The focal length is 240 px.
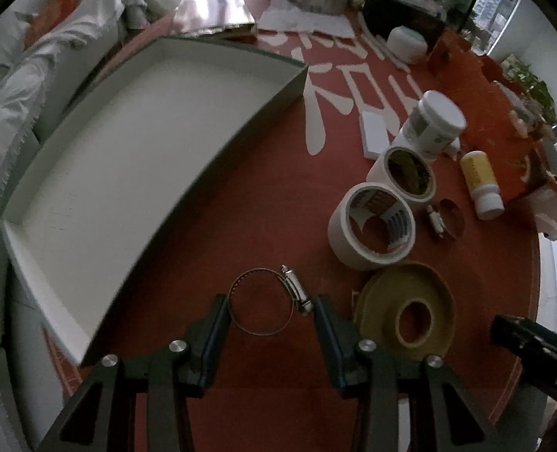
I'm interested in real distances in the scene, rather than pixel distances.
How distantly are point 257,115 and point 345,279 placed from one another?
0.12 m

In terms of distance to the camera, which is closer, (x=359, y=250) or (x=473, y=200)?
(x=359, y=250)

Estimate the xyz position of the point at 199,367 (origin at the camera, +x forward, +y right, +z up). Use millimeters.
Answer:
(65, -26, -47)

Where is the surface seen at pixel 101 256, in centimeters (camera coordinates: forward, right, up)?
(13.6, -12.8, -2.0)

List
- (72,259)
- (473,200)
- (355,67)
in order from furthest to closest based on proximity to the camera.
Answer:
(355,67), (473,200), (72,259)

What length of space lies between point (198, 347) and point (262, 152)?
0.14m

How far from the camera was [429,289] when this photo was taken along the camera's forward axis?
138 millimetres

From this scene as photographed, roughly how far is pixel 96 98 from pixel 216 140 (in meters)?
0.17

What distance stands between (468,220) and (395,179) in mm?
99

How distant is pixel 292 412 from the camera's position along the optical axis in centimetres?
11.4

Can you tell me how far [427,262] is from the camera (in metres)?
0.15

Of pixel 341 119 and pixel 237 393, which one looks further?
pixel 341 119

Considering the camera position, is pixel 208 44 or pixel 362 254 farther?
pixel 208 44

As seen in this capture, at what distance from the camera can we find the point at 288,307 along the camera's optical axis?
138mm

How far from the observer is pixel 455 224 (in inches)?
6.26

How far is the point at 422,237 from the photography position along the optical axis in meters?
0.16

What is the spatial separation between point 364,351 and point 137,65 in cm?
33.6

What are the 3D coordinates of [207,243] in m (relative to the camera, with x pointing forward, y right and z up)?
(0.148, -0.046, -0.011)

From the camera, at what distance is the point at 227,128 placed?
0.18 m

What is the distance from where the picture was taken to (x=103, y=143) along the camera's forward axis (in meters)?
0.17

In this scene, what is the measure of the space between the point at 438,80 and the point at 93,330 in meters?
0.50

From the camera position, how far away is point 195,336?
3.12 inches

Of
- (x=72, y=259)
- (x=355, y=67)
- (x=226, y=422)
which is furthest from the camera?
(x=355, y=67)
